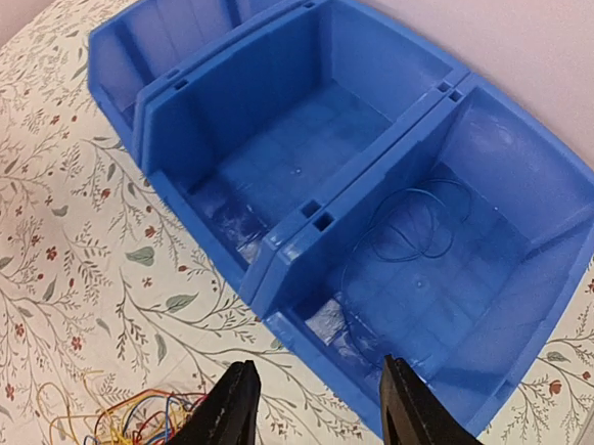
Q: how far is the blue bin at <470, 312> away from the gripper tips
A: Approximately 22.3 centimetres.
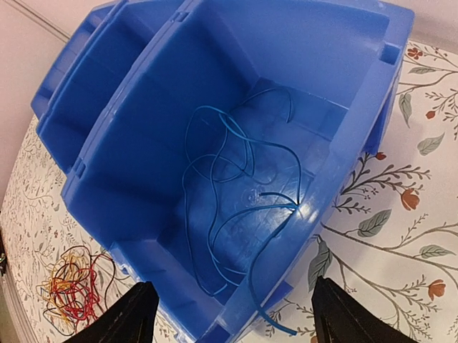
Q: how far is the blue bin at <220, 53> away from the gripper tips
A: Approximately 17.9 centimetres.
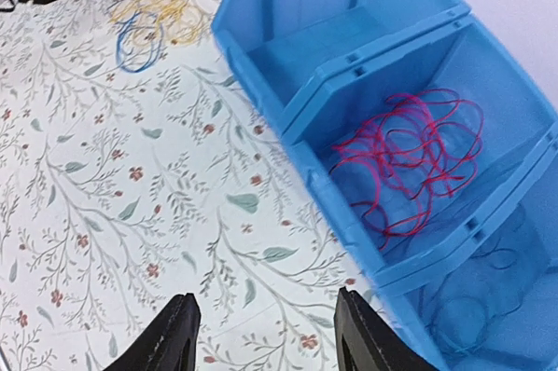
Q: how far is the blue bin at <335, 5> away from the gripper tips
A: Approximately 38.7 centimetres.
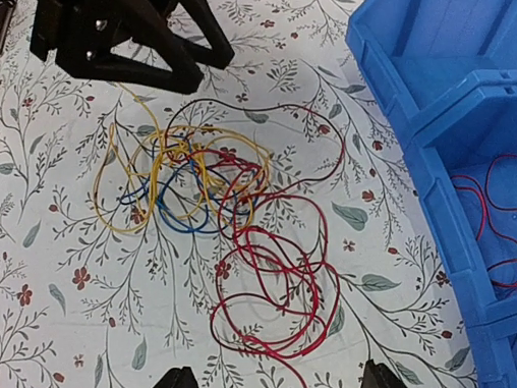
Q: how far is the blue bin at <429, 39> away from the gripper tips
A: Approximately 39.1 centimetres.
